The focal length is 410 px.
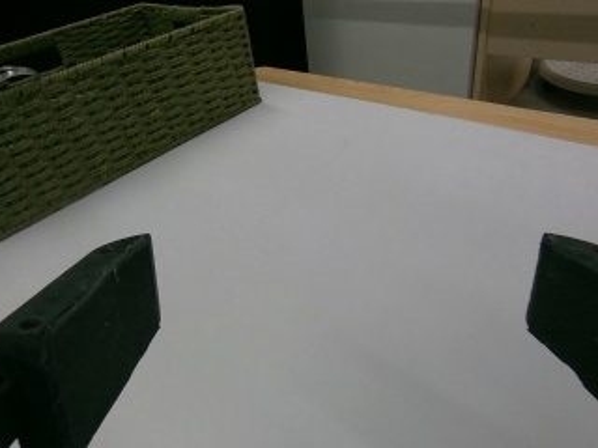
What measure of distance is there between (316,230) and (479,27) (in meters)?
1.314

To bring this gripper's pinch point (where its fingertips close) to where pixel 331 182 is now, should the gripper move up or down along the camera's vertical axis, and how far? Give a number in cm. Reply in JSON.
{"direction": "up", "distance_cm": 4.8}

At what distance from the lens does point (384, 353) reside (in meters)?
0.233

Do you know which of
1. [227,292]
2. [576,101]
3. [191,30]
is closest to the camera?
[227,292]

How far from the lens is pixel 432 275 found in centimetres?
27.2

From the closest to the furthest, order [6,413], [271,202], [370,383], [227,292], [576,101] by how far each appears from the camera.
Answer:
[6,413], [370,383], [227,292], [271,202], [576,101]

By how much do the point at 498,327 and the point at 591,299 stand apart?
0.172 m

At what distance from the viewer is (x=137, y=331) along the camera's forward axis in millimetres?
85

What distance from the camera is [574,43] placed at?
46.78 inches

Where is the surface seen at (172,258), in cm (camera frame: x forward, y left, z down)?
(32.7, 10.1, 2.8)

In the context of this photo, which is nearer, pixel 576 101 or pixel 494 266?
pixel 494 266

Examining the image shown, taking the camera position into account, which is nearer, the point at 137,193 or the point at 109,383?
the point at 109,383

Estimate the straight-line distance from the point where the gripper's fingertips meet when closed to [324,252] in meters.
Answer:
0.194

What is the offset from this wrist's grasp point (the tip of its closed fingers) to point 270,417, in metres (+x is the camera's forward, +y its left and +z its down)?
(0.101, 0.026, 0.094)

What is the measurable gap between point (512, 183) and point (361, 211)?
5.06 inches

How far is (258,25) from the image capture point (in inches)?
53.13

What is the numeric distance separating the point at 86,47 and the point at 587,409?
706 millimetres

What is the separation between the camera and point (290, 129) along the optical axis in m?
0.479

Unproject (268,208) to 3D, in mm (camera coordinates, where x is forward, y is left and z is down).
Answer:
(361, 27, -14)

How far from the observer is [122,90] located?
420mm

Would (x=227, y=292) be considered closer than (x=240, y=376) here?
No

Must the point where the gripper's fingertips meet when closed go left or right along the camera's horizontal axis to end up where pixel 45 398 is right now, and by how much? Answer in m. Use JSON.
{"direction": "left", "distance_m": 0.048}

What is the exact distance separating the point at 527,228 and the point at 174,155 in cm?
36.7

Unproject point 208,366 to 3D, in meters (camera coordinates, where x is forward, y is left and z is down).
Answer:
(0.245, 0.054, 0.086)

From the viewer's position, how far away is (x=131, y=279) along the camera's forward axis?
83 mm

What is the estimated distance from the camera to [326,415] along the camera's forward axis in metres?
0.210

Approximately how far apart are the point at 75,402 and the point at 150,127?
0.433m
